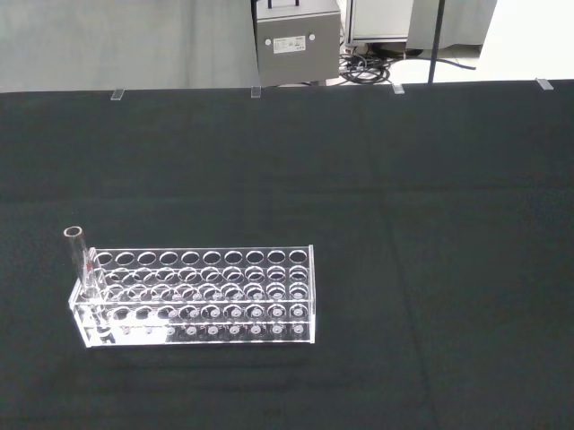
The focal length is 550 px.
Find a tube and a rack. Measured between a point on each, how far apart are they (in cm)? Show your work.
Tube: at (77, 257), depth ≈ 54.0 cm
Rack: at (206, 332), depth ≈ 61.0 cm
Offset in the image plane ≈ 14.6 cm
Depth offset = 61.0 - 54.0 = 7.0 cm
Distance = √(offset in the image plane² + depth offset²) = √(14.6² + 7.0²) = 16.2 cm
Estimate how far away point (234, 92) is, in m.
1.045
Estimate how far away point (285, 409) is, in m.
0.545
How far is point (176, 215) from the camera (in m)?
0.771
